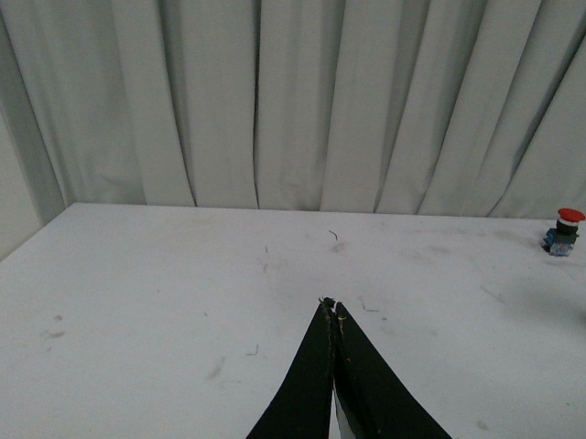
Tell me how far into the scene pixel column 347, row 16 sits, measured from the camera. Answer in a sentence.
The camera sees pixel column 347, row 16 at a depth of 50.2 centimeters.
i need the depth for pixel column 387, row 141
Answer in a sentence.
Pixel column 387, row 141 lies at roughly 62.4 centimeters from the camera.
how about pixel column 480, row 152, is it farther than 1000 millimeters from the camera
No.
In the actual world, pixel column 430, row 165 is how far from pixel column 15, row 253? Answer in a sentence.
Pixel column 15, row 253 lies at a distance from pixel column 430, row 165 of about 70.2 centimeters.
